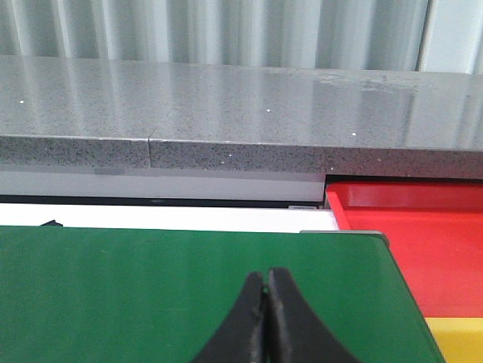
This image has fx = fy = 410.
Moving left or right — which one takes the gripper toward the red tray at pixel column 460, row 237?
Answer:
Right
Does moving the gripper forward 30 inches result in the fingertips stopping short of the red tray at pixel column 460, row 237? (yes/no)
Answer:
No
